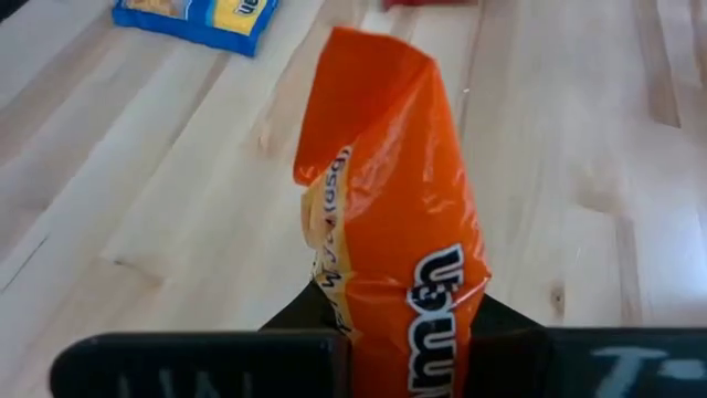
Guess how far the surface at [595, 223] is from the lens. 23.2 centimeters.
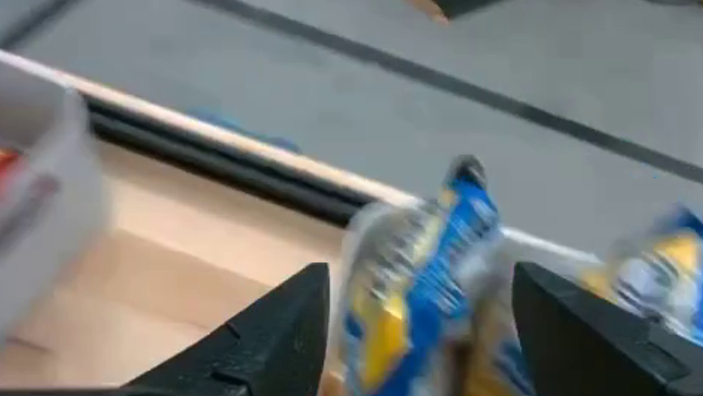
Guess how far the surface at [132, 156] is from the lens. 33.8 centimeters.
